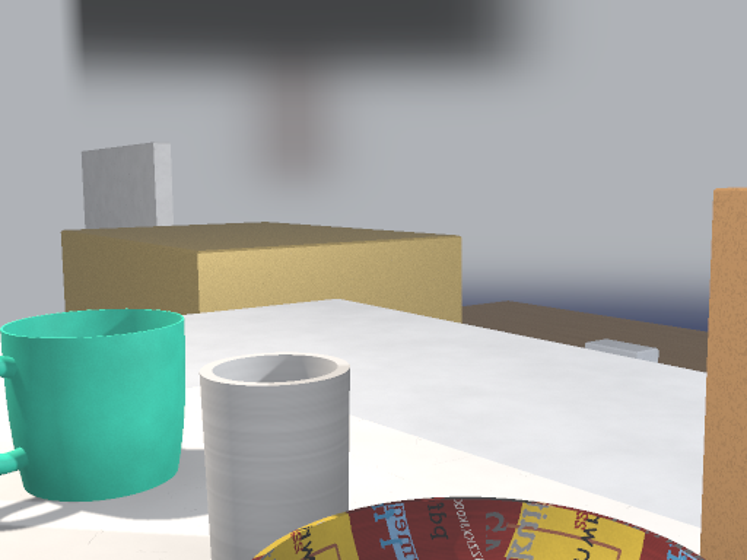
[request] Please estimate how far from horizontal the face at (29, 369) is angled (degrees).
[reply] About 89 deg
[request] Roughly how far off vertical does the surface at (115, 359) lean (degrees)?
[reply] About 1 deg
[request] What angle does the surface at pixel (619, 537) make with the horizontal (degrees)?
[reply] About 73 deg
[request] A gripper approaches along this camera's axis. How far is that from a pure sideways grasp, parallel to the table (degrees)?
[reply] About 7 deg
